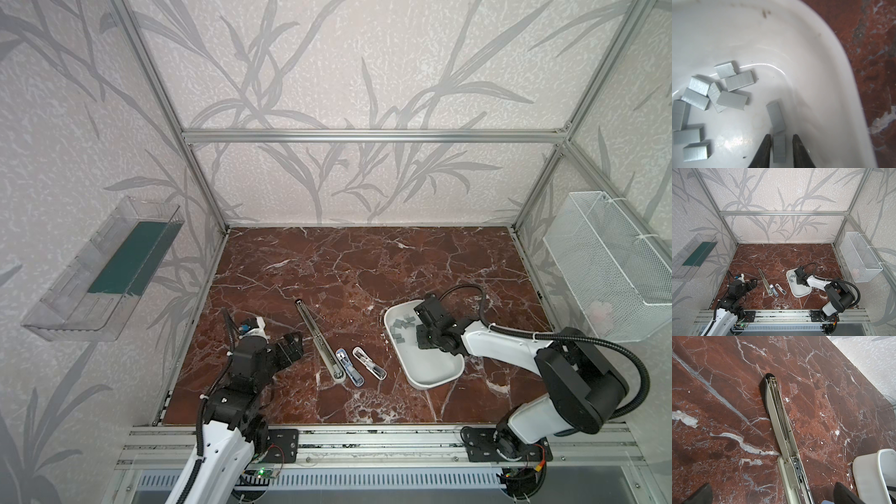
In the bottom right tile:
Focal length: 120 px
**How far must the jaws travel forward to reach the level of the stapler near 788,455?**
About 0.087 metres

**Which direction, left or right, aligns the end effector with the stapler near 788,455?**
Right

